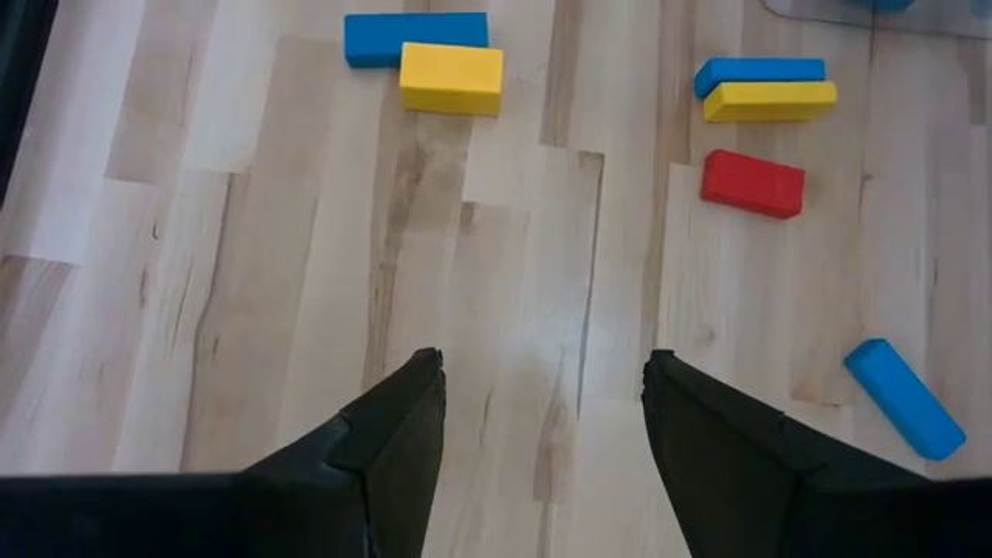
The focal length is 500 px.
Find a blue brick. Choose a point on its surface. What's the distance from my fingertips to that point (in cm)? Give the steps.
Where the fingertips would meet: at (546, 371), depth ≈ 11.0 cm
Blue brick: at (721, 70), depth ≈ 31.4 cm
Ahead = object depth − fingertip depth = 31.4 − 11.0 = 20.4 cm
Right of the fingertips ≈ 12.9 cm
Down from the fingertips ≈ -15.4 cm
Straight-line distance = √(ahead² + right² + down²) = √(20.4² + 12.9² + (-15.4)²) = 28.6 cm
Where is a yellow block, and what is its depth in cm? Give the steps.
Position in the image: (450, 75)
Edge pixels: (400, 75), (500, 83)
Apparent span = √((500 − 400)² + (83 − 75)²) = 100 px
Actual span ≈ 5.9 cm
Depth = focal length × actual span / apparent span = 500 × 5.9 / 100 = 29.5 cm
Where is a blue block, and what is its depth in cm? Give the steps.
Position in the image: (876, 365)
Edge pixels: (887, 415), (923, 385)
Apparent span = √((923 − 887)² + (415 − 385)²) = 47 px
Actual span ≈ 2.7 cm
Depth = focal length × actual span / apparent span = 500 × 2.7 / 47 = 28.7 cm
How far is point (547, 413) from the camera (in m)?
0.302
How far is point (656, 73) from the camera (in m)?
0.338
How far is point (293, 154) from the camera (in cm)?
31.4
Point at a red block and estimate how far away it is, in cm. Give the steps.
Position in the image: (755, 185)
Edge pixels: (704, 172), (802, 197)
Apparent span = √((802 − 704)² + (197 − 172)²) = 101 px
Actual span ≈ 6.3 cm
Depth = focal length × actual span / apparent span = 500 × 6.3 / 101 = 31.2 cm
